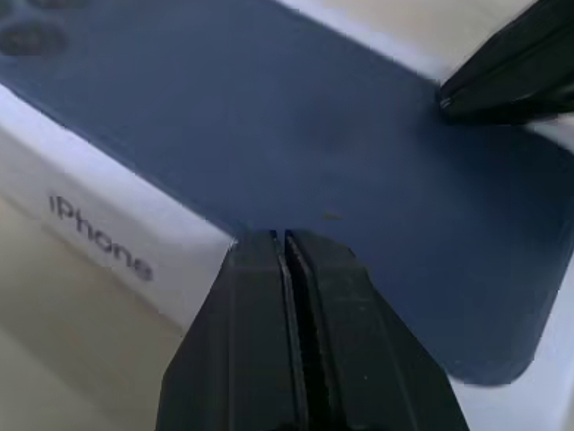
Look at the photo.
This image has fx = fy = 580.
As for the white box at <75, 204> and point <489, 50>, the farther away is point <489, 50>.
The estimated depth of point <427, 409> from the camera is 2.5 in.
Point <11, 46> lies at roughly 5.1 in from the camera.
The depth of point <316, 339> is 2.7 in.
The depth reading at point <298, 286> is 3.2 in.
